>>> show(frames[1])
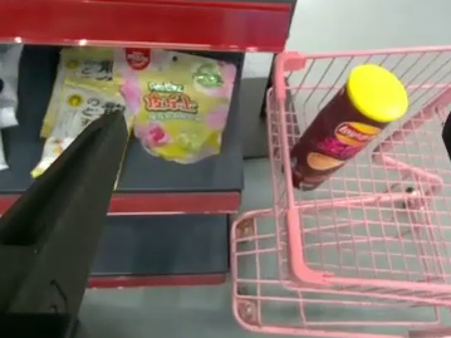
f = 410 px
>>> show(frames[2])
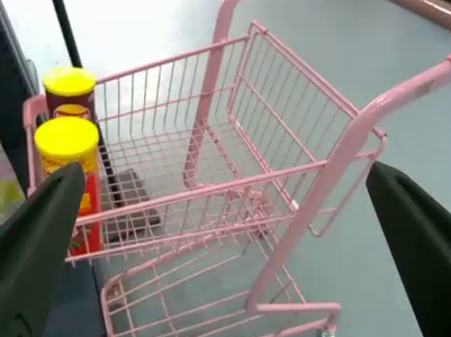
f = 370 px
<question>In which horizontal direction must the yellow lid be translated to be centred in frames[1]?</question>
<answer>left</answer>
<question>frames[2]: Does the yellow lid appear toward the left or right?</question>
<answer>left</answer>
